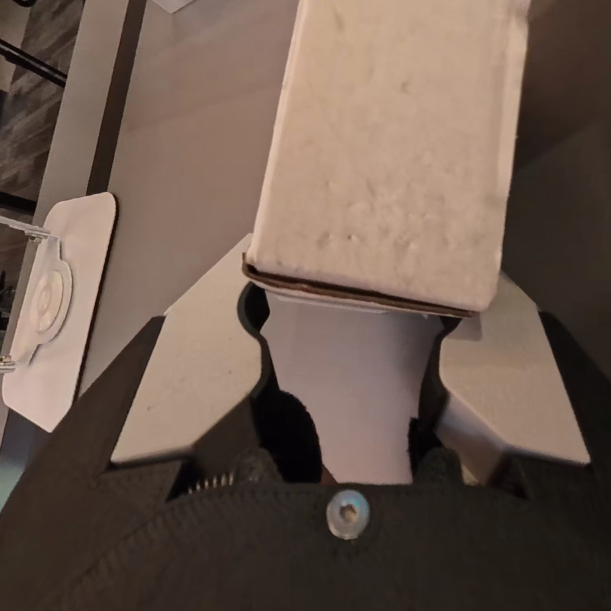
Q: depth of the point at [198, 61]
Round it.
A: 32 centimeters.
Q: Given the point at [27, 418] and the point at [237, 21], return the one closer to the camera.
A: The point at [237, 21].
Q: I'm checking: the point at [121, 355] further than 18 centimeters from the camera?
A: No.
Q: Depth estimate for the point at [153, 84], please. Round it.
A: 36 centimeters.
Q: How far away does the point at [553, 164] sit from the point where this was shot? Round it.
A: 13 centimeters.
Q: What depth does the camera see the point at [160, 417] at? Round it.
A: 7 centimeters.
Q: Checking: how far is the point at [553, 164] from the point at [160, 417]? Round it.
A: 17 centimeters.
